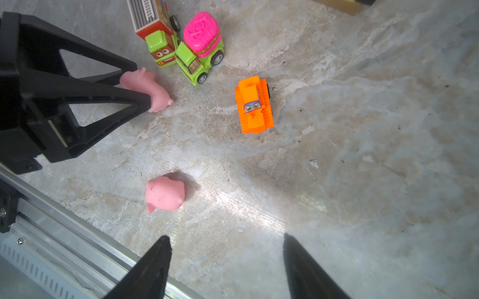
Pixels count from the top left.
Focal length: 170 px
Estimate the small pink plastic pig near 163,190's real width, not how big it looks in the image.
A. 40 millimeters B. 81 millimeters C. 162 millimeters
A. 40 millimeters
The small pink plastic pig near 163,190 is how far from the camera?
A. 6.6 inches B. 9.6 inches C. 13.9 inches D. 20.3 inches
A. 6.6 inches
